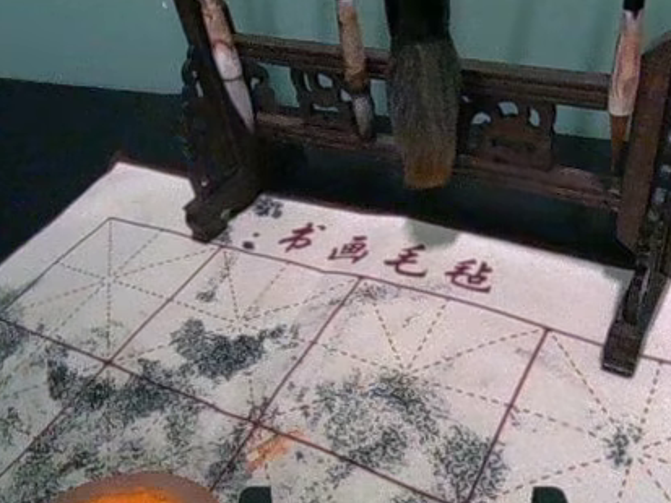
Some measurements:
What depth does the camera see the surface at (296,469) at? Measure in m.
0.260 metres, roughly.

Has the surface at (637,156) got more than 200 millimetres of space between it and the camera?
Yep.

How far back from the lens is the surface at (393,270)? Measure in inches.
Somewhere near 13.3 inches.

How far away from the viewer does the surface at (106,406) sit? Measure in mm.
It's roughly 312 millimetres from the lens.

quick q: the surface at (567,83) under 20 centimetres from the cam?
Nope.

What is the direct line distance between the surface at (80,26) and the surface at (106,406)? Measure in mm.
roughly 401 millimetres

